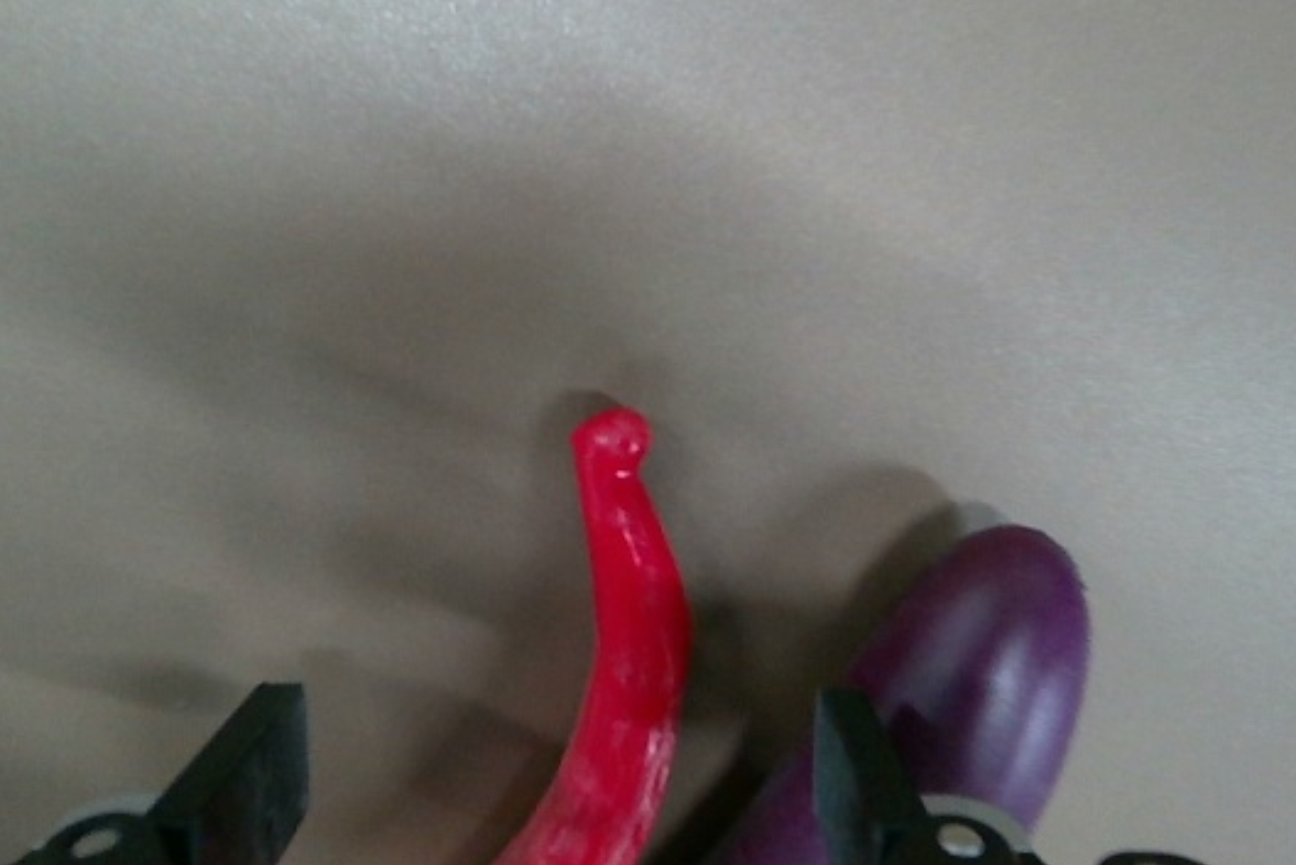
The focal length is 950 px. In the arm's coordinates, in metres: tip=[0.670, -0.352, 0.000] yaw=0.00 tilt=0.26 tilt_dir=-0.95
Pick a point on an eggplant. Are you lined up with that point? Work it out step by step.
Eggplant: at (978, 660)
Where the gripper would land: (562, 715)
Error right in the image ≈ 0.064 m
Error up in the image ≈ 0.017 m
Image right, in the arm's axes = (cos(yaw), sin(yaw)) = (cos(0.00), sin(0.00)) = (1.000, 0.000)
Image up, in the arm's axes = (-sin(yaw), cos(yaw)) = (0.000, 1.000)
Move = error right × image right + error up × image up = 0.064 × (1.000, 0.000) + 0.017 × (0.000, 1.000) = (0.064, 0.017) m
Goal = tip + move = (0.670, -0.352) + (0.064, 0.017) = (0.734, -0.335) m
Length of the move = √(0.064² + 0.017²) = 0.066 m
Lined up (within 0.02 m)? 0.066 ≥ 0.02, so no
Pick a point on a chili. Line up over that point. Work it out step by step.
Chili: at (621, 714)
Where the gripper would land: (562, 715)
Error right in the image ≈ 0.009 m
Error up in the image ≈ 0.004 m
Image right, in the arm's axes = (cos(yaw), sin(yaw)) = (cos(0.00), sin(0.00)) = (1.000, 0.000)
Image up, in the arm's axes = (-sin(yaw), cos(yaw)) = (0.000, 1.000)
Move = error right × image right + error up × image up = 0.009 × (1.000, 0.000) + 0.004 × (0.000, 1.000) = (0.009, 0.004) m
Goal = tip + move = (0.670, -0.352) + (0.009, 0.004) = (0.679, -0.348) m
Length of the move = √(0.009² + 0.004²) = 0.010 m
Already lined up (within 0.02 m)? 0.010 < 0.02, so yes
